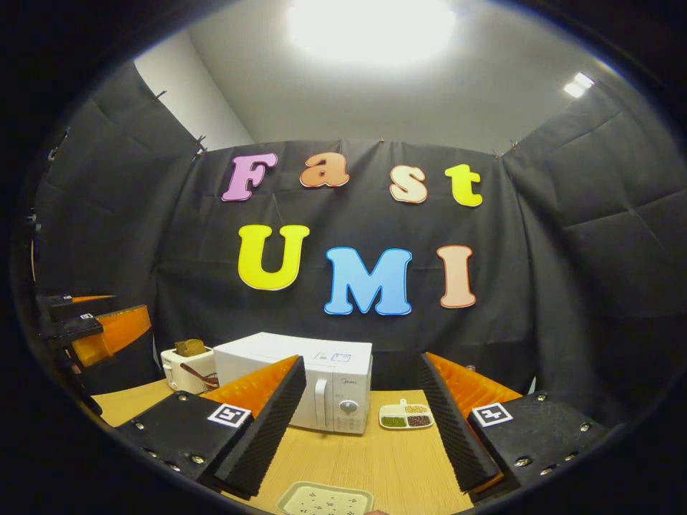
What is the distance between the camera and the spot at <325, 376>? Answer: Roughly 43.8 cm
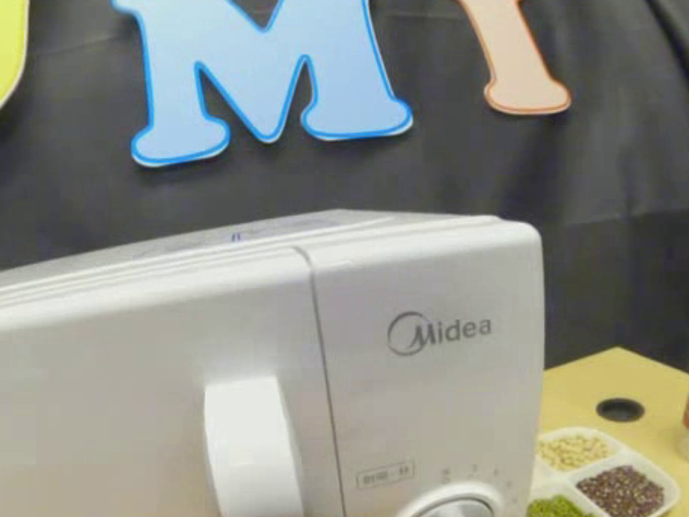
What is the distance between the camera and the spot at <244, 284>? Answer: Roughly 12.8 cm
